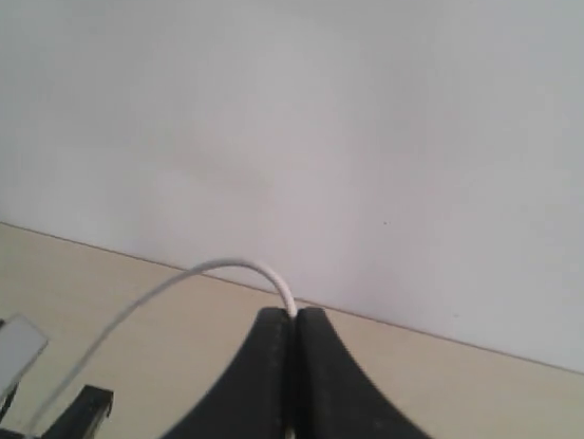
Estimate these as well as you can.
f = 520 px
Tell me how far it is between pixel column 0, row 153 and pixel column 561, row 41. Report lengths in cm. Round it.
Estimated: 76 centimeters.

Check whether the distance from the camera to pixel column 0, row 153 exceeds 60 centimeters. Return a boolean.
True

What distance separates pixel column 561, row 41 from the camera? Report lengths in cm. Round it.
Estimated at 40 centimeters.

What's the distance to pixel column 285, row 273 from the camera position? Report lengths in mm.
Looks like 707 millimeters.

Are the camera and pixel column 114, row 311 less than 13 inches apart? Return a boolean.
False

